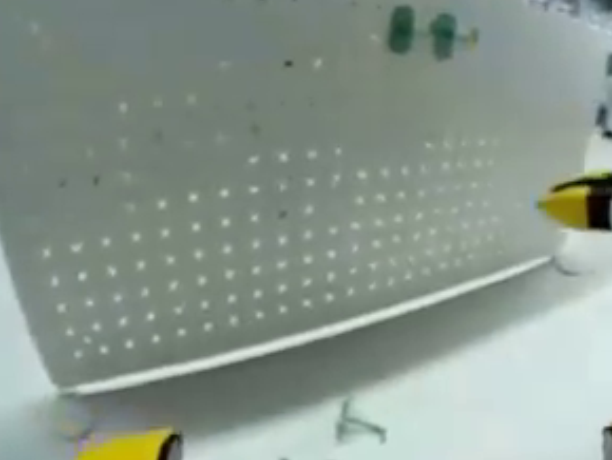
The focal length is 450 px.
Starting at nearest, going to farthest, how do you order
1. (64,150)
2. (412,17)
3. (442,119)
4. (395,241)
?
(64,150) < (412,17) < (442,119) < (395,241)

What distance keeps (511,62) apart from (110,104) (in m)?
0.40

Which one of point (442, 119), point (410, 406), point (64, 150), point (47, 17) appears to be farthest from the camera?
point (442, 119)

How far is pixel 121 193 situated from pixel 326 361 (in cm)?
25.5

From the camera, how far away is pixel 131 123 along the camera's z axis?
0.997 ft

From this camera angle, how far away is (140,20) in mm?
273

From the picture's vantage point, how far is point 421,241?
1.576ft

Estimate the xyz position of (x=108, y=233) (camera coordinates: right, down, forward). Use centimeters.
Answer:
(-15.7, 0.3, 33.0)

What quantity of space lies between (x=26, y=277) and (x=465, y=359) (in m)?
0.43

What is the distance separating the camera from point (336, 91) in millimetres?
361

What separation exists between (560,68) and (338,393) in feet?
1.50

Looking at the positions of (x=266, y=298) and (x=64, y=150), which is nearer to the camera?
(x=64, y=150)

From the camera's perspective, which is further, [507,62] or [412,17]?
[507,62]

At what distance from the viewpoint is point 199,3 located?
28.5 cm

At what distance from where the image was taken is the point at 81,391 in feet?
1.24

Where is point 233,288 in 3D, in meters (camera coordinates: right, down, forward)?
(-0.067, 0.052, 0.402)

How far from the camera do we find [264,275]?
1.350ft

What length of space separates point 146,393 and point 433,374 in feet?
0.93

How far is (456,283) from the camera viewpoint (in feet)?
1.78

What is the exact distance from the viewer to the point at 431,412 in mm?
376

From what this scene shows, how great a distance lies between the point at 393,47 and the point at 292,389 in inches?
12.77

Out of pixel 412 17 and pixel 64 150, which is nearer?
pixel 64 150

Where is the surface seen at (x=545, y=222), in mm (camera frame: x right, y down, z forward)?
(344, -10, 582)
